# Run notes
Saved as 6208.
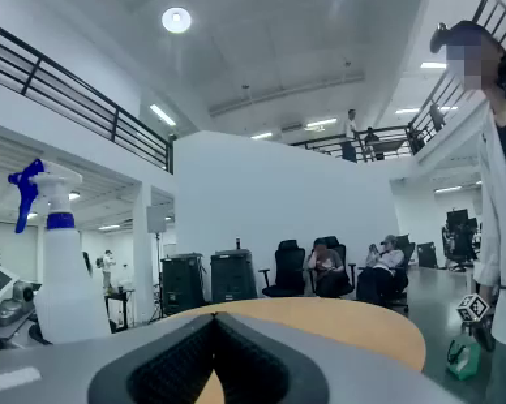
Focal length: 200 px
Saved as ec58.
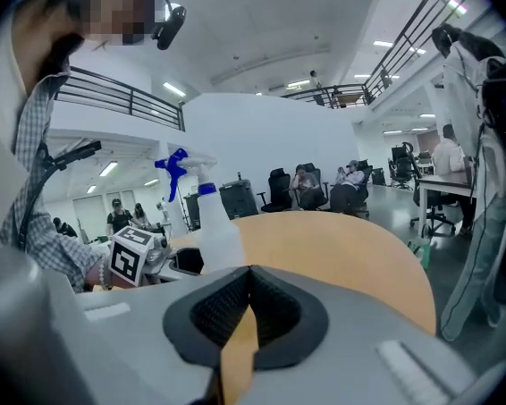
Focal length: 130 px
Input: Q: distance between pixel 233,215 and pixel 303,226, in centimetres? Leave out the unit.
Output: 182
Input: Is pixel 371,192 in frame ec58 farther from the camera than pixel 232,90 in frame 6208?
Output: No
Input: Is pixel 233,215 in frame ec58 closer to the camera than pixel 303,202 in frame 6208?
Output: Yes
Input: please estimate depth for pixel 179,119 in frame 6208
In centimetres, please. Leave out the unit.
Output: 519
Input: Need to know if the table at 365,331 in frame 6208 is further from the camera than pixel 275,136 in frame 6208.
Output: No
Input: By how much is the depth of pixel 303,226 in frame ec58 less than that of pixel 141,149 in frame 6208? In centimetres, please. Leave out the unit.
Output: 257
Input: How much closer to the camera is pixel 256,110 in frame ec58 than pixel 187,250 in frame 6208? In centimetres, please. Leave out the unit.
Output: 69
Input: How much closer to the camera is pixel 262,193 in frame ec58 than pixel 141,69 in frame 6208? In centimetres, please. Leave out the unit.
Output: 99
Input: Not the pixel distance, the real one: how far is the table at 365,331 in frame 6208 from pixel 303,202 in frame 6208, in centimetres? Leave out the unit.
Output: 248
